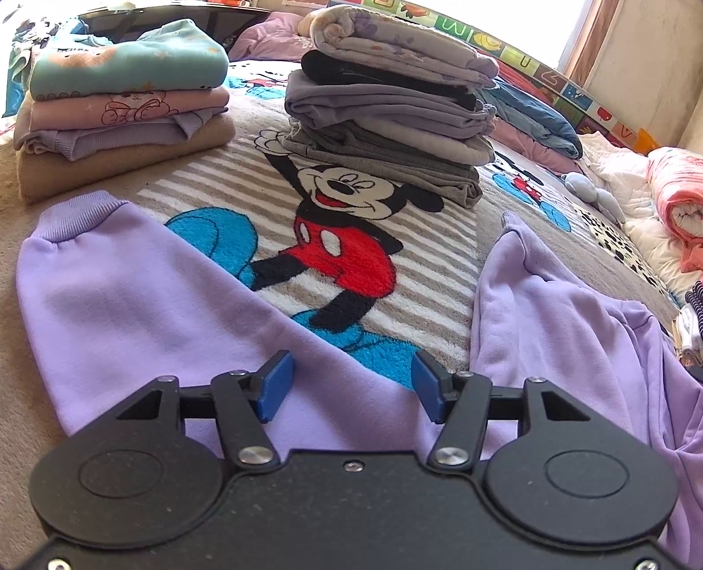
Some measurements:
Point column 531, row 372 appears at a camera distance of 20.5cm.
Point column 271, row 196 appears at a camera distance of 27.4cm.
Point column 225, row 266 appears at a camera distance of 19.8cm.
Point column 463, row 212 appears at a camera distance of 37.0cm.
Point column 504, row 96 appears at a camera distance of 92.9cm.
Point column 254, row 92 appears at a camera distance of 53.4cm.
